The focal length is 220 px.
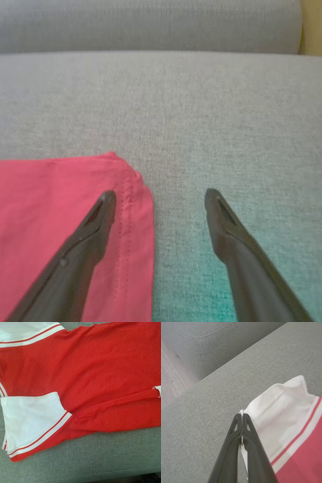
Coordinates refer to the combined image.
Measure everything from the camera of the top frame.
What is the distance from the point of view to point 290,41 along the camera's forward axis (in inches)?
14.38

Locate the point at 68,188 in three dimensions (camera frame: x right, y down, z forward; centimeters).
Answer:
(-5.4, 1.6, 12.6)

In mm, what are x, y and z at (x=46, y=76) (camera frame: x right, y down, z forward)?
(-101, -74, 196)

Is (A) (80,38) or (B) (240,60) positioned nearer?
(B) (240,60)

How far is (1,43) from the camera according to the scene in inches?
14.54

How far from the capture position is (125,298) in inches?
3.70

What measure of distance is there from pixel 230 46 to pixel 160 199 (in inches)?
12.64

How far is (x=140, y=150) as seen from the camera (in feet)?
0.473

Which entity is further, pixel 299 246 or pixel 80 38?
pixel 80 38

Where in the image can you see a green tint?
[192,286]

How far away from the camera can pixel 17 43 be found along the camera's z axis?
36.4cm

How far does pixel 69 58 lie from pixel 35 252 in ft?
0.601

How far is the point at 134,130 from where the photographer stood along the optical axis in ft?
0.508

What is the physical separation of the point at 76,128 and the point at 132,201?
7.1 centimetres

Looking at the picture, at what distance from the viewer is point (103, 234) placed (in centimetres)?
8.4

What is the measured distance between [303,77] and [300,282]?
0.568ft

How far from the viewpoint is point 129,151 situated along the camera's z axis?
0.144 meters

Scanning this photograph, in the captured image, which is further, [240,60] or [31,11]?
[31,11]
